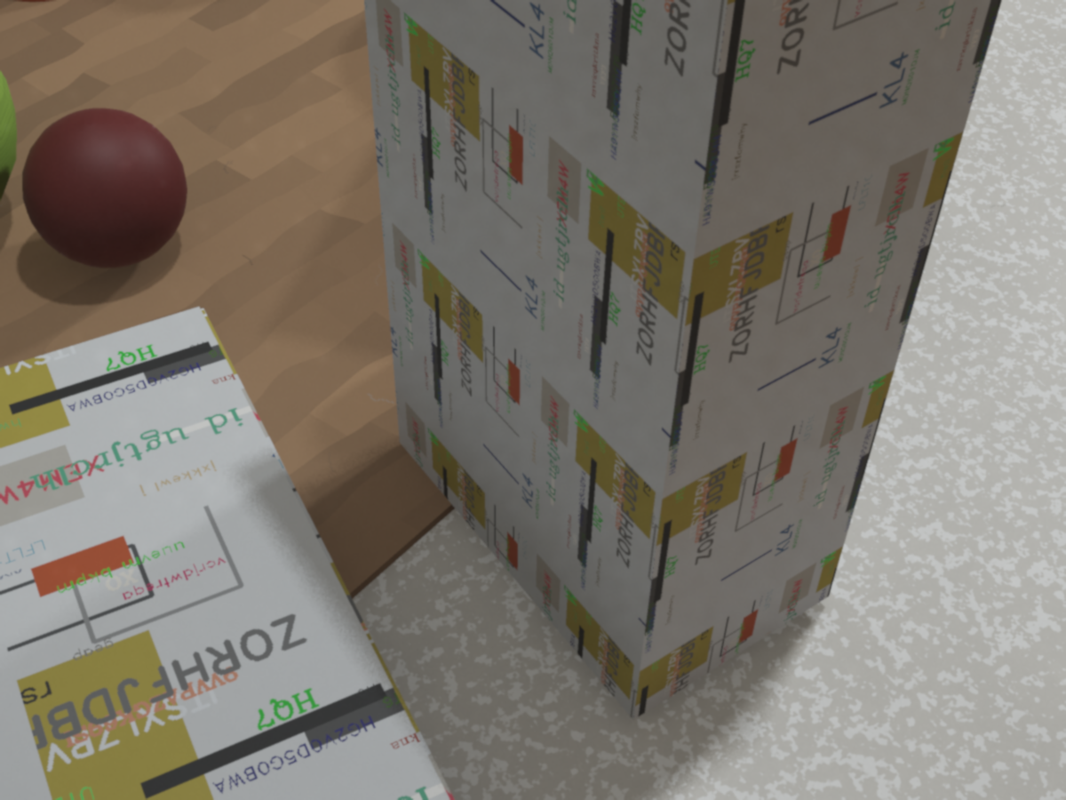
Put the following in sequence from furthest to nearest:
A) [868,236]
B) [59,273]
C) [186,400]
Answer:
[59,273]
[186,400]
[868,236]

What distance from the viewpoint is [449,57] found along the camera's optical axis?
0.798ft

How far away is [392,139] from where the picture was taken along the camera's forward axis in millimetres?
279

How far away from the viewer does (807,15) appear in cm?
18.6

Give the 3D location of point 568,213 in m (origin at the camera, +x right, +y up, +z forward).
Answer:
(0.006, 0.031, 0.231)

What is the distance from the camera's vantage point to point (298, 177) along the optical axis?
0.430m

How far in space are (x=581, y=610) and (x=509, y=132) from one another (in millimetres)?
111

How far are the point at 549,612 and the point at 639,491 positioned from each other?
0.073 m

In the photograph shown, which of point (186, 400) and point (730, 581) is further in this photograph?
point (186, 400)

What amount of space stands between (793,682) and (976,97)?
24.7 cm

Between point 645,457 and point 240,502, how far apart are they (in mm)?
115

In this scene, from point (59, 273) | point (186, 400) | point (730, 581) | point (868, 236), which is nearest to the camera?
point (868, 236)

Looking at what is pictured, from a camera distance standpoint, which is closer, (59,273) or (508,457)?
(508,457)

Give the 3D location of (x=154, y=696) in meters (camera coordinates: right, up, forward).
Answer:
(-0.077, -0.060, 0.283)

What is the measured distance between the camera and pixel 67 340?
37.8cm

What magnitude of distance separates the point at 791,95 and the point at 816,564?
14.0cm

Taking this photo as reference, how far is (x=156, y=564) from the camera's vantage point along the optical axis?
0.305m

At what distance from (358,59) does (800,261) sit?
0.945 feet

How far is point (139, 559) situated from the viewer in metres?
0.306

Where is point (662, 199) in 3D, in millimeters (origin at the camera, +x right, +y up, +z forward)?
(19, 30, 206)

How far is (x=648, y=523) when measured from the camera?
25.4 cm

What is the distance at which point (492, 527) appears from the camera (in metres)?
0.323

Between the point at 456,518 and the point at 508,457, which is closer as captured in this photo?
the point at 508,457
